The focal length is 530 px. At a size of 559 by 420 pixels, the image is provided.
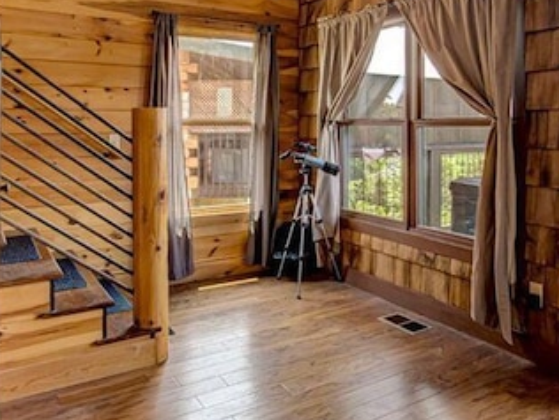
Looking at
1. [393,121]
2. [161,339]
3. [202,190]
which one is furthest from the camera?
[202,190]

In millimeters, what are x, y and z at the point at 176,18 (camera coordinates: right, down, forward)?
(-817, -1533, 4191)

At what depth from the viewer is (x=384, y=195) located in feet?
13.4

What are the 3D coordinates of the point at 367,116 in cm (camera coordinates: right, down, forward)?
(71, -76, 419)

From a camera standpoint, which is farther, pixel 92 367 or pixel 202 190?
pixel 202 190

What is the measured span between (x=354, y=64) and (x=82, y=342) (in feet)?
8.57

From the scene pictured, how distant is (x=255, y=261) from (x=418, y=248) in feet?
5.26

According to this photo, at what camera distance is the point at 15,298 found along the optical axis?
276cm

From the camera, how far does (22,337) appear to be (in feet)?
9.29

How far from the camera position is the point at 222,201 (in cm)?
480

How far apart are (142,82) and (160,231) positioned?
1.70 meters

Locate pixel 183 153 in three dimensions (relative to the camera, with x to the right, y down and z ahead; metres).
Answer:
(-0.76, -0.47, 4.31)

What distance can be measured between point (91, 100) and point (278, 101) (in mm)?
1531

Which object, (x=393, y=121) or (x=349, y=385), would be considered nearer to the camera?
(x=349, y=385)

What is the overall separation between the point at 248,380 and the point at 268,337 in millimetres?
549

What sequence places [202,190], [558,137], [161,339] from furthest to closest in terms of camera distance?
[202,190] > [161,339] > [558,137]

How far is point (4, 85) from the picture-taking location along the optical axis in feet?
12.4

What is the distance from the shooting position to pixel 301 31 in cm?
479

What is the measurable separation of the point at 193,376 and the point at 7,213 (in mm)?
1997

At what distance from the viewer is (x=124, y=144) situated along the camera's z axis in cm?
422

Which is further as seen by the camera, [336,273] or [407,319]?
[336,273]

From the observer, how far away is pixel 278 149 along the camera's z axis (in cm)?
483

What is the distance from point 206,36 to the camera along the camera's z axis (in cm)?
447
